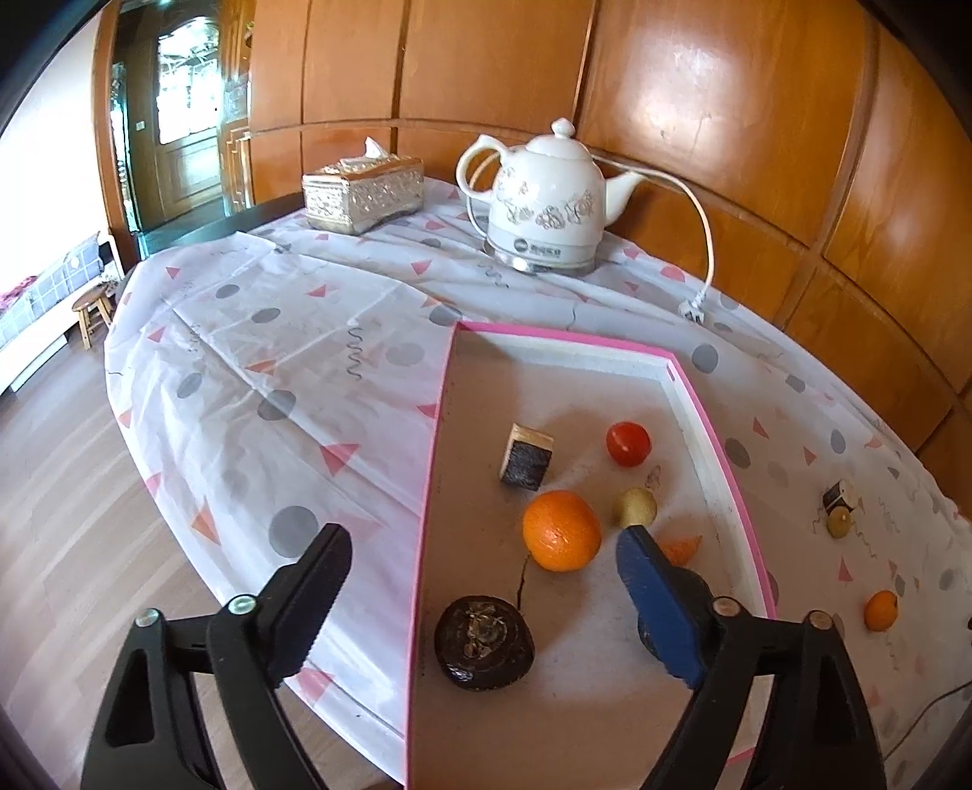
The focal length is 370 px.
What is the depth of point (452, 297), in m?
0.36
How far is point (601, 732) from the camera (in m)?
0.12
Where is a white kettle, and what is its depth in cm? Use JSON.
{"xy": [547, 206], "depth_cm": 36.9}
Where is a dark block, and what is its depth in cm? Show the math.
Position in the image: (527, 457)
Endpoints: (517, 487), (535, 429)
Size in the image = sqrt((535 - 517)^2 + (487 - 429)^2) = 61 px
Physical size: about 3.3 cm
Distance = focal length * physical size / size in the image = 370 * 3.3 / 61 = 20.0 cm
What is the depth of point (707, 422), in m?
0.24
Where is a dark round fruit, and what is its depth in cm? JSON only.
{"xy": [484, 642], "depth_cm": 13.6}
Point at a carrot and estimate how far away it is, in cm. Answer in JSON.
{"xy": [683, 545], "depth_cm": 18.5}
